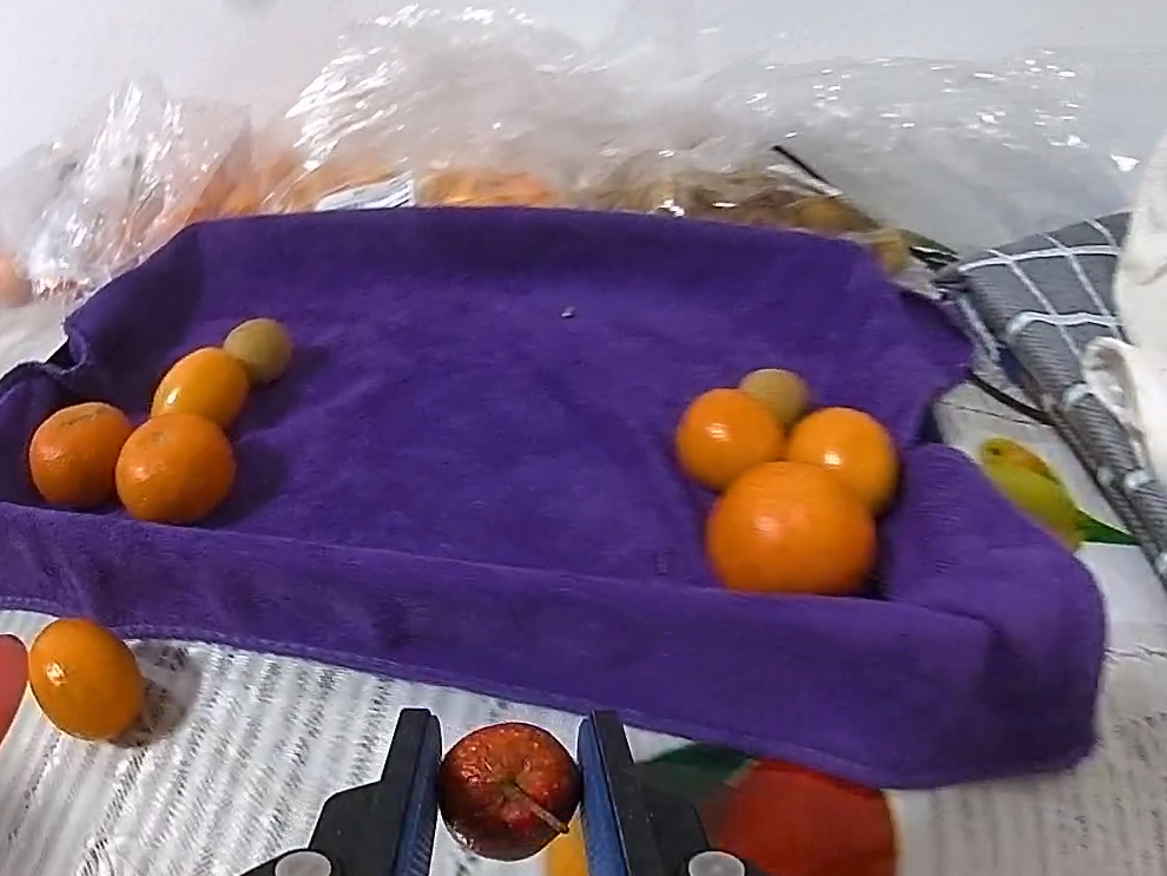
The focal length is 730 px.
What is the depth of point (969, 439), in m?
0.24
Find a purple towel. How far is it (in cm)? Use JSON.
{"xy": [457, 498], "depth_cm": 22.1}
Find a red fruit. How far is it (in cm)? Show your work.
Pixel: (509, 779)
Edges: (453, 831), (562, 746)
Size in the image = sqrt((562 - 453)^2 + (831 - 746)^2) = 138 px
Actual size: about 2.2 cm
Depth = focal length * actual size / size in the image = 730 * 2.2 / 138 = 11.6 cm
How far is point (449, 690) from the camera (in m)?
0.18
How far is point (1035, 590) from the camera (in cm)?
14.0
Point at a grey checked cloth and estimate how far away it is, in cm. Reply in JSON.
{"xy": [1034, 275], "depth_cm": 24.6}
